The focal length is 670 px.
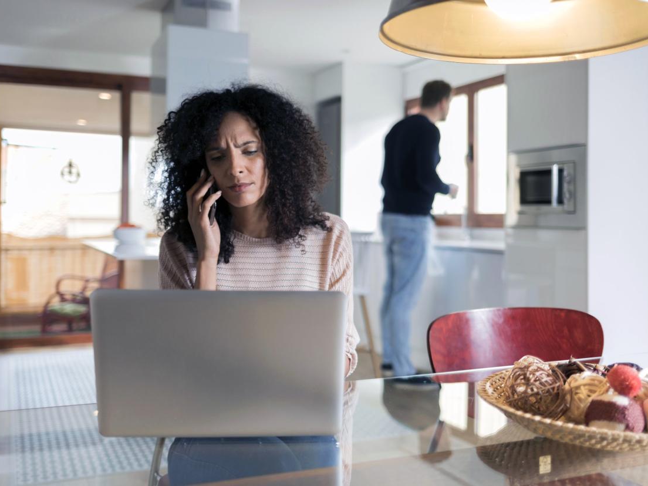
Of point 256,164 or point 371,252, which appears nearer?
point 256,164

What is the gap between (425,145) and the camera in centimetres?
367

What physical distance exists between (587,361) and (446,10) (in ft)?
2.71

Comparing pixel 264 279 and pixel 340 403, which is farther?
pixel 264 279

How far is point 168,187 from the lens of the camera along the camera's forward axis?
1757 mm

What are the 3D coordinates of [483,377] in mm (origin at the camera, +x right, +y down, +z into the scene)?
(321, 269, 1351)

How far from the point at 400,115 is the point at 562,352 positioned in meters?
4.19

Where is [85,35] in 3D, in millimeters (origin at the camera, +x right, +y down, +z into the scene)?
(-1675, -1457, 4713)

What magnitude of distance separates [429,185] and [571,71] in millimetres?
1021

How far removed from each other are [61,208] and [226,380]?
487cm

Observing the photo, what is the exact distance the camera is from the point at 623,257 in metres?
2.96

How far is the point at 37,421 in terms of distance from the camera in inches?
40.3

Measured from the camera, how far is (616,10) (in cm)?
106

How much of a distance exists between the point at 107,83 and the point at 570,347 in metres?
4.56

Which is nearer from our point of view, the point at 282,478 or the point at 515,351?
the point at 282,478

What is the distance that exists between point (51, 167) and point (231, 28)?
2.06 m

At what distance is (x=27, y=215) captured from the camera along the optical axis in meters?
5.19

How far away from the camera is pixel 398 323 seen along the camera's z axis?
12.5 ft

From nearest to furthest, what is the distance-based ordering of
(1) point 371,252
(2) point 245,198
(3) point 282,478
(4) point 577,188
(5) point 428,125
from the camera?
(3) point 282,478
(2) point 245,198
(4) point 577,188
(5) point 428,125
(1) point 371,252

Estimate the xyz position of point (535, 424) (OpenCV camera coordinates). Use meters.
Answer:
(0.28, 0.24, 0.88)

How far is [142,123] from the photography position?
5.44 m

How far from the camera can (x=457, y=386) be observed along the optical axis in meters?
1.28

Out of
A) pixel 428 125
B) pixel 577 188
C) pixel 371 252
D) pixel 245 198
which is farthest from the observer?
pixel 371 252
